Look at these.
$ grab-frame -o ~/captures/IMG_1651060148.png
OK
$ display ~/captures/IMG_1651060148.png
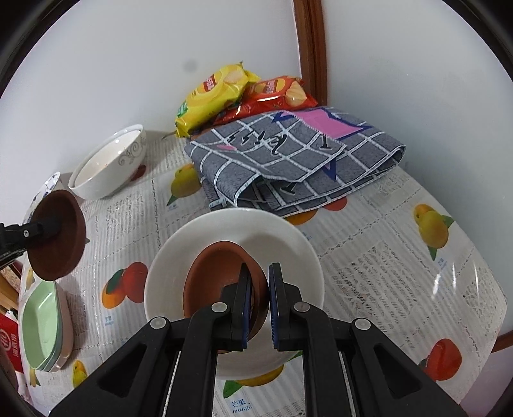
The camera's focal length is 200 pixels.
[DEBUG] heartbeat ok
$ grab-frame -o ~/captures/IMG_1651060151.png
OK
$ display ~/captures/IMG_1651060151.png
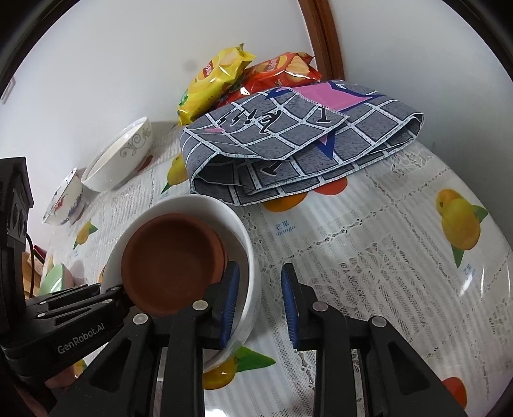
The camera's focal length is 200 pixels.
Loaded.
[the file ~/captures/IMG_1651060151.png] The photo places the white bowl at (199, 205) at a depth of 13.3 cm.
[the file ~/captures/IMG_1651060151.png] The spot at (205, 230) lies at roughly 12.6 cm from the camera.
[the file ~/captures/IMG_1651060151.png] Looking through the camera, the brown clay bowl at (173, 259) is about 12.7 cm away.
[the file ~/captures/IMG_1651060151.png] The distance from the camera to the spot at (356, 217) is 14.7 cm.
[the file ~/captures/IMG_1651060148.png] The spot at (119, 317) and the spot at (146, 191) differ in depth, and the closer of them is the spot at (119, 317).
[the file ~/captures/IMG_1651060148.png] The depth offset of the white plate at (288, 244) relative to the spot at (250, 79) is -13.6 cm.
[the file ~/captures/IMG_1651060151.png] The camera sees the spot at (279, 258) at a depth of 14.8 cm.
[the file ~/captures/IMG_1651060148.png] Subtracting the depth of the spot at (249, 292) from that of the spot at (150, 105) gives 25.5 cm.
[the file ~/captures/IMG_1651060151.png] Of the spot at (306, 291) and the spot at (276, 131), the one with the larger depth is the spot at (276, 131).
